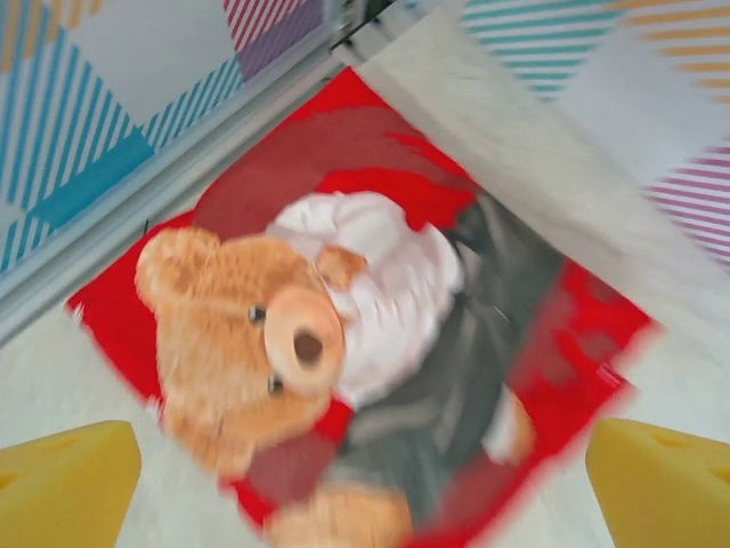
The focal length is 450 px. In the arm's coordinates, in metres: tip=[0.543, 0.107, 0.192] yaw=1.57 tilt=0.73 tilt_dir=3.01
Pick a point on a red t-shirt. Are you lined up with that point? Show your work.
Red t-shirt: at (229, 184)
Where the gripper would land if it went straight down: (329, 418)
Gap right in the image: about -0.056 m
Gap up in the image: about 0.125 m
Image right, in the arm's axes = (cos(yaw), sin(yaw)) = (cos(1.57), sin(1.57)) = (0.001, 1.000)
Image up, in the arm's axes = (-sin(yaw), cos(yaw)) = (-1.000, 0.001)
Move = gap right * image right + gap up * image up = -0.056 * (0.001, 1.000) + 0.125 * (-1.000, 0.001) = (-0.125, -0.056) m
Target = tip + move = (0.543, 0.107) + (-0.125, -0.056) = (0.418, 0.051) m
Length of the move = sqrt((-0.125)^2 + (-0.056)^2) = 0.137 m
Lined up (within 0.02 m)? 0.137 >= 0.02, so no
